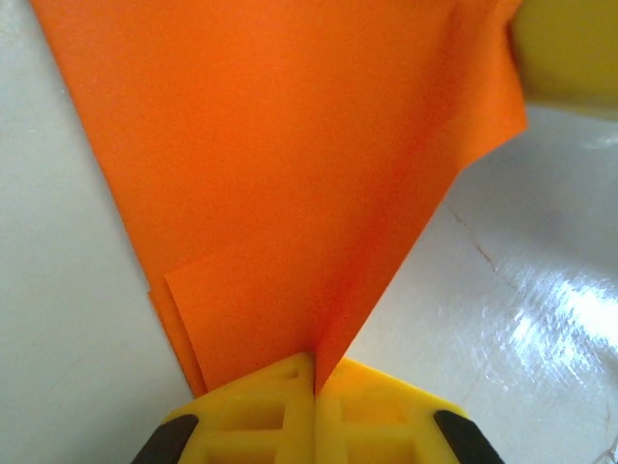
Prompt: What distance is the paper near (x=290, y=193) from the camera at? Give it in centimeters. Just the number.
Response: 9.1

Prompt: Estimate how far from the lens the spot at (x=85, y=344) is. Give it in centimeters. Just the number.
Response: 7.4

Prompt: Calculate the distance from the spot at (x=47, y=273) to the paper near (x=290, y=193). Give it in centimeters. Just the number.
Response: 5.2

Prompt: The spot at (x=47, y=273) is how far from the camera? Give it in centimeters. Just the number.
Response: 7.1

Prompt: nearer the camera? the spot at (x=145, y=244) or the spot at (x=570, y=406)
Response: spot at (x=145, y=244)

